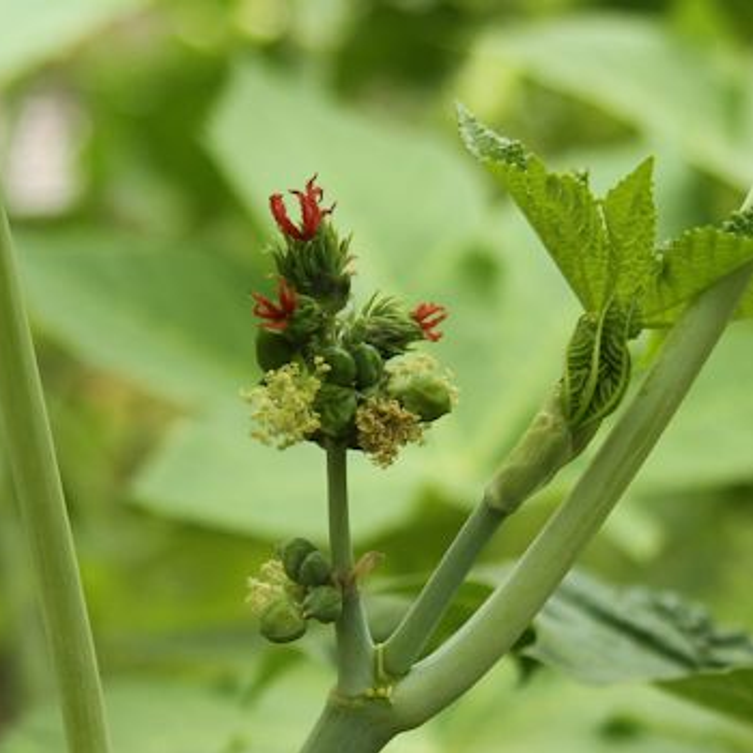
1. Give me the range from the camera to point (304, 362). In metres, please. A rough figure will do. Leave out the unit.
0.52
2. Could you work out the distance between the serrated green leaf @ (575, 216) and point (67, 603) in metres? A rough figure will do. Leave out the unit.
0.13
3. From the camera, how far is the red female flower @ (306, 211) in metres? A rough figure will do. Leave out the unit.
0.51
